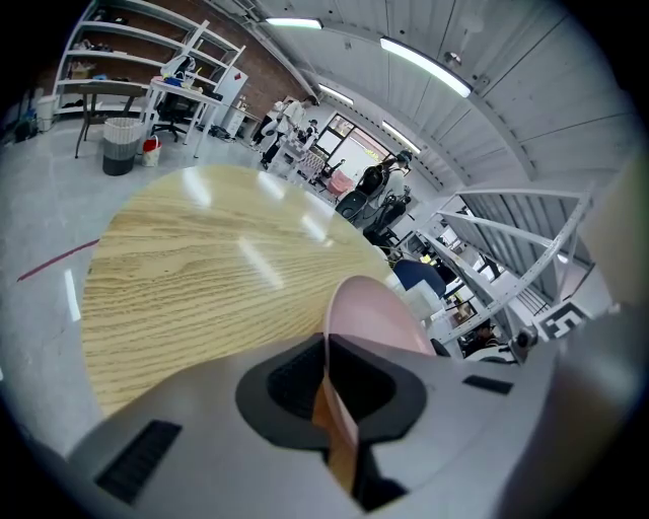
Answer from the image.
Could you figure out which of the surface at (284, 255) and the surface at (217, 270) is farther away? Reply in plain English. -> My answer is the surface at (284, 255).
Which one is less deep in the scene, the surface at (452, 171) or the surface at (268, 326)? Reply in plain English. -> The surface at (268, 326) is nearer.
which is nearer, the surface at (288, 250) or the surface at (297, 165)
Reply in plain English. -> The surface at (288, 250) sits closer.
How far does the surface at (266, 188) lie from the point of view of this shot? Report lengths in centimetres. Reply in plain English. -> Maybe 29.5 cm.
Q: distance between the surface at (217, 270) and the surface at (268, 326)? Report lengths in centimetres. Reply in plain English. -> Roughly 6.9 cm.
